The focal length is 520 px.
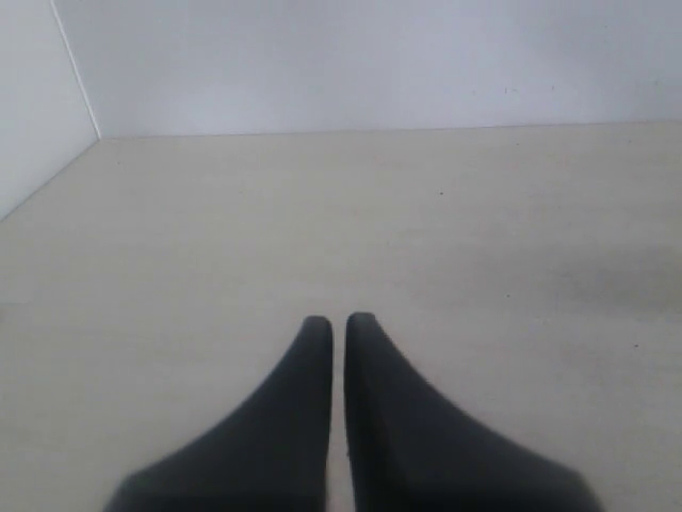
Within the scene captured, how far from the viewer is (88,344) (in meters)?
0.381

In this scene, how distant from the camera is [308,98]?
0.656m

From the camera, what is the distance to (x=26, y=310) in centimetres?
41.7

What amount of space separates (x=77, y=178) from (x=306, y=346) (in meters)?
0.600

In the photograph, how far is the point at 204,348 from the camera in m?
0.370

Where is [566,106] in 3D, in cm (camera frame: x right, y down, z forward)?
(26.7, -14.8, 62.0)

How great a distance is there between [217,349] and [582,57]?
498 millimetres

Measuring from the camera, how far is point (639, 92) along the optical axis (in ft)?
1.969

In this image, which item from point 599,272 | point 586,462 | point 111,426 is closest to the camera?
point 586,462

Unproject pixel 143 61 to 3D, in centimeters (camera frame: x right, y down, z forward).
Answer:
(-24.3, -21.2, 65.6)

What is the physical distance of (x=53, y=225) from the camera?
526 millimetres

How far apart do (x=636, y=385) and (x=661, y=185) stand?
286 mm

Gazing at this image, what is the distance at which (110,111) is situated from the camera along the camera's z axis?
704 millimetres

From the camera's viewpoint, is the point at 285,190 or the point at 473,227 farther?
the point at 285,190

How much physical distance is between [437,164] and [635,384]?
32.6cm

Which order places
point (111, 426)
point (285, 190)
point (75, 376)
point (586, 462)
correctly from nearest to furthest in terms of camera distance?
point (586, 462)
point (111, 426)
point (75, 376)
point (285, 190)

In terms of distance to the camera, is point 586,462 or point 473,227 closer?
point 586,462

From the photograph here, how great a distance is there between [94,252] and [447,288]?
1.038 ft

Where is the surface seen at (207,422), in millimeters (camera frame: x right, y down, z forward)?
(-79, 115, 318)

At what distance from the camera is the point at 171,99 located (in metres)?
0.683

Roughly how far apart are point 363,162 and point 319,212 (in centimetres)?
11.9

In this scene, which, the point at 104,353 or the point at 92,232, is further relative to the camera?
the point at 92,232

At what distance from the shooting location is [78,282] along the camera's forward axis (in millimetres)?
445
